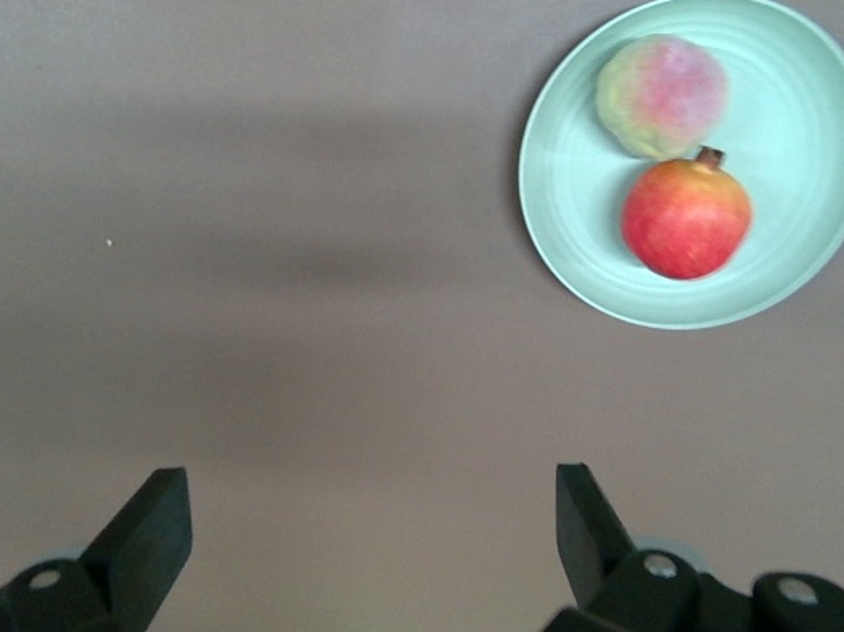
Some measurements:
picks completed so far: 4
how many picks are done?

4 picks are done so far.

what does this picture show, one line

A top-down view of two fruit-like objects on a light turquoise plate, with black gripper fingers at the bottom of the frame.

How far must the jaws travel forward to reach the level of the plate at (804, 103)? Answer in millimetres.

That'd be 257 mm.

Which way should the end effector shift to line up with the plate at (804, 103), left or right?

Right, no doubt.

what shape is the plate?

round

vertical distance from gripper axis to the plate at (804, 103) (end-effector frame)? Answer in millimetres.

Go 126 mm up.

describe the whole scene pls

A pale turquoise plate sits at the upper right of a plain greyish-brown surface, holding a red pomegranate-like fruit and a pink and green peach-like one. Two black gripper fingers reach in from the bottom corners. The rest of the surface is nearly empty, apart from a tiny pale speck on the left.

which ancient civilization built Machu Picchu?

Machu Picchu was built by the Inca.

